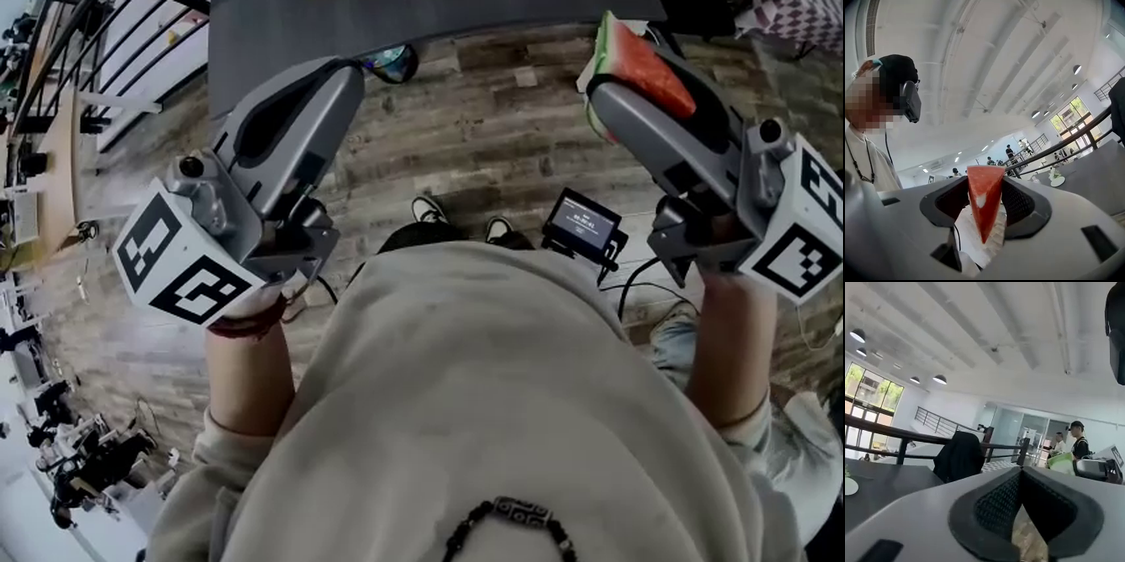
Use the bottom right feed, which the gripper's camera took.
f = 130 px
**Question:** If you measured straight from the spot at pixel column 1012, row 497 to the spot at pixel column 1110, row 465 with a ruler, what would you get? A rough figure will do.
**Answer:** 9 inches

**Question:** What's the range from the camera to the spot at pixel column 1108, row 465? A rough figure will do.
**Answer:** Approximately 7 inches.

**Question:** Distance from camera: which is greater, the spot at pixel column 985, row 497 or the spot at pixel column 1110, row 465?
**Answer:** Looks like the spot at pixel column 1110, row 465.

